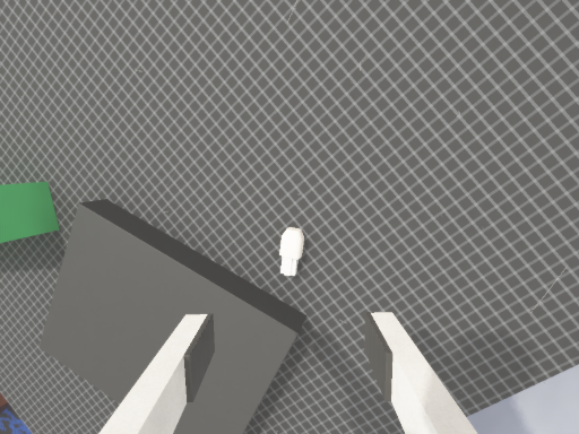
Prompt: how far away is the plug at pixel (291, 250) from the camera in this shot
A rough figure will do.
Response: approximately 249 mm

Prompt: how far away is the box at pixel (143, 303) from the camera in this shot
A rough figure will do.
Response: approximately 274 mm

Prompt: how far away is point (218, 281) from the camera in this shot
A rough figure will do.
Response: approximately 258 mm

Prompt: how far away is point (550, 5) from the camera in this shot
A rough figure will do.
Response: approximately 195 mm

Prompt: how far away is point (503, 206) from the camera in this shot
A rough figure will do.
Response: approximately 220 mm

